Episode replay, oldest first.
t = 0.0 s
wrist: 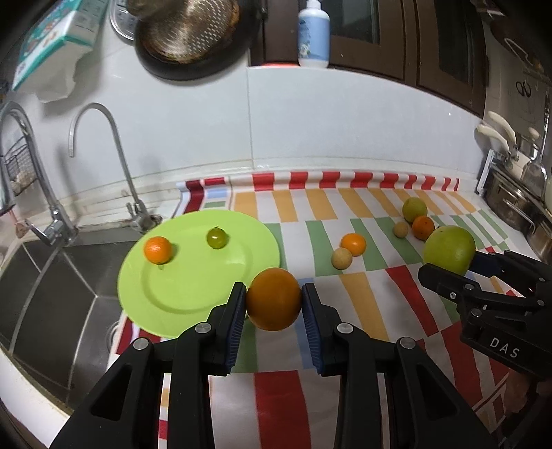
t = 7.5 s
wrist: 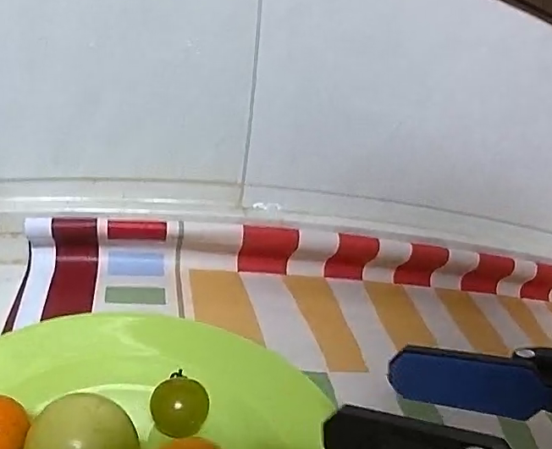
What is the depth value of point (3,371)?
22.9cm

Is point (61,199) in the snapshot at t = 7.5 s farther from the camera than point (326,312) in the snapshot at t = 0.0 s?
Yes

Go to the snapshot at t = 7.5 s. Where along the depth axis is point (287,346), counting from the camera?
32.1cm

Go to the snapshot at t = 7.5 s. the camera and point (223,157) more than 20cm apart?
Yes

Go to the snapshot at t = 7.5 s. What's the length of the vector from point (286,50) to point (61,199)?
19.4cm

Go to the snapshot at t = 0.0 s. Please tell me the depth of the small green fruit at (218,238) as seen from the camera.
27.8cm

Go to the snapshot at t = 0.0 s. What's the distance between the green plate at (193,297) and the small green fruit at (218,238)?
8.8cm

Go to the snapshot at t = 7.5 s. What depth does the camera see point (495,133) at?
41.3cm

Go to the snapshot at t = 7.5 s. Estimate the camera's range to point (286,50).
35.1cm

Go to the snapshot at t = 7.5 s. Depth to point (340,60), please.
36.2cm

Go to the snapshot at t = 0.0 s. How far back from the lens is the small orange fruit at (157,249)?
24.6cm

